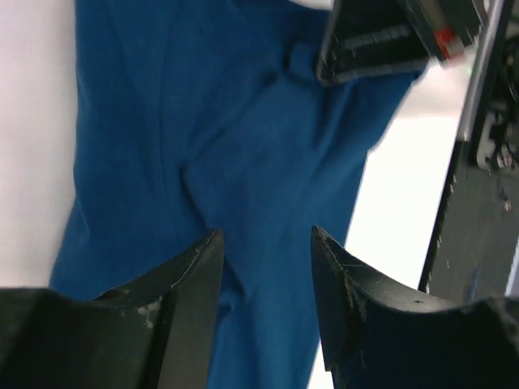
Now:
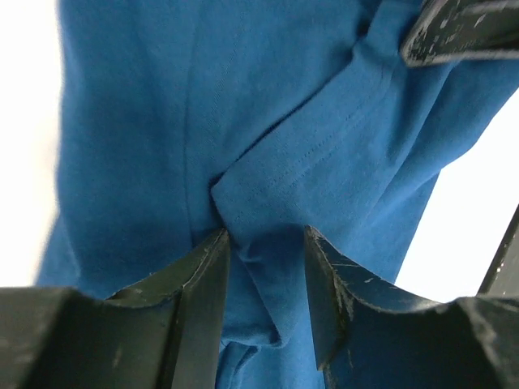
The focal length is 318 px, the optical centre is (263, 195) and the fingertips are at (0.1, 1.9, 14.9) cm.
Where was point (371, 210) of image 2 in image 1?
[306, 188]
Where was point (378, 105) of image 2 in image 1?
[300, 112]
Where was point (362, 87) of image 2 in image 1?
[286, 100]
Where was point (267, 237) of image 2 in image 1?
[227, 211]
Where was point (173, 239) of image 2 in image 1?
[158, 212]
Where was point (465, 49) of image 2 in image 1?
[353, 70]
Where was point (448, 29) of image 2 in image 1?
[339, 60]
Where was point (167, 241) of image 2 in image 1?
[153, 214]
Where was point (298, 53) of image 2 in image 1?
[237, 80]
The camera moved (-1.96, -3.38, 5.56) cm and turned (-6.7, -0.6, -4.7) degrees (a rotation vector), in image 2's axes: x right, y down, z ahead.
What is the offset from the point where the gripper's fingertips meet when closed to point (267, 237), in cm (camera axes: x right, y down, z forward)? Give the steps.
In image 1: (227, 211)
Lens distortion: small
Without the rotation = (227, 211) rotated by (6.7, 0.6, 4.7) degrees = (231, 171)
Parallax in y = 171 - 237 = -66 px
Pixels from centre = 171 - 195 = -24 px
Depth = (focal length * move down - pixels from centre * move ahead) / parallax = (318 * (-3.38) - (-24) * 5.56) / (-66) = (-1074.84 - (-133.44)) / (-66) = -941.4 / (-66) = 14.3 cm
Right of the camera = (x - centre x) * depth / focal length = (267 - 263) * 14.3 / 318 = 0.2 cm
Down from the camera = (y - centre y) * depth / focal length = (237 - 195) * 14.3 / 318 = 1.9 cm
Offset = (right, down, depth) - fingertips = (0.2, 1.9, 14.3) - (0.1, 1.9, 14.9) = (0.1, 0.0, -0.6) cm
Between the fingers? yes
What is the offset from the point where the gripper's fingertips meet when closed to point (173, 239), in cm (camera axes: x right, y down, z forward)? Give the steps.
In image 1: (158, 212)
Lens distortion: small
Without the rotation = (158, 212) rotated by (6.7, 0.6, 4.7) degrees = (162, 166)
Parallax in y = 166 - 239 = -73 px
Pixels from centre = 166 - 195 = -29 px
Depth = (focal length * move down - pixels from centre * move ahead) / parallax = (318 * (-3.38) - (-29) * 5.56) / (-73) = (-1074.84 - (-161.24)) / (-73) = -913.6 / (-73) = 12.5 cm
Right of the camera = (x - centre x) * depth / focal length = (173 - 263) * 12.5 / 318 = -3.5 cm
Down from the camera = (y - centre y) * depth / focal length = (239 - 195) * 12.5 / 318 = 1.7 cm
Offset = (right, down, depth) - fingertips = (-3.5, 1.7, 12.5) - (0.1, 1.9, 14.9) = (-3.6, -0.2, -2.4) cm
Between the fingers? no
